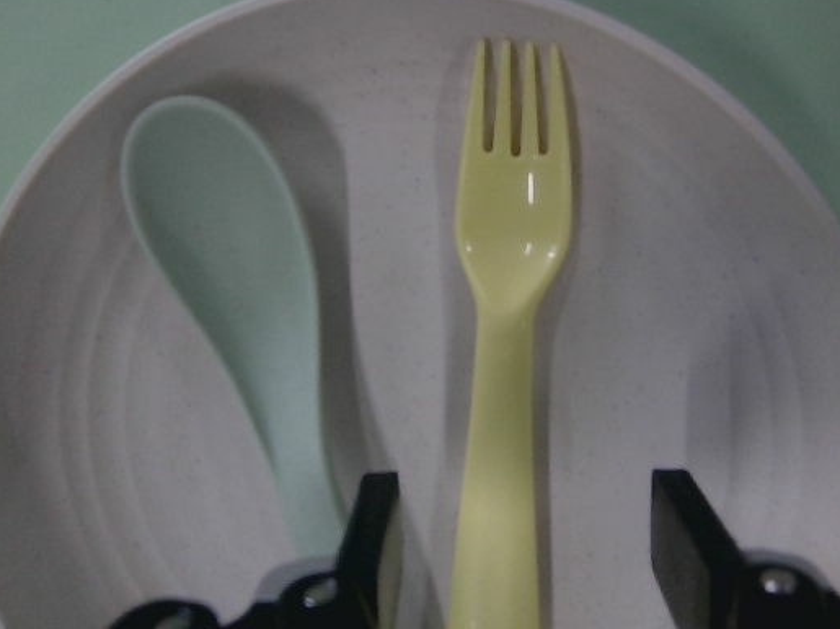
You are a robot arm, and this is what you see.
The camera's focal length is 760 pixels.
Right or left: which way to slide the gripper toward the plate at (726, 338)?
right
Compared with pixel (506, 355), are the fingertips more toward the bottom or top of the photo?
bottom
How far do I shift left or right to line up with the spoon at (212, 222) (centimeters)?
left by 6.9
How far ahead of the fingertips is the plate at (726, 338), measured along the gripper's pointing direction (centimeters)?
1.1
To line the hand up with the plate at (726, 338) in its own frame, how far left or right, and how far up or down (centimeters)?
right by 4.5 / up by 3.5
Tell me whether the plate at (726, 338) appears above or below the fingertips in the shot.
above
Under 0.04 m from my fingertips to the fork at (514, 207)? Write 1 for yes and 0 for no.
0
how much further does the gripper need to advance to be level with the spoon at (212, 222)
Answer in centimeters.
1.5
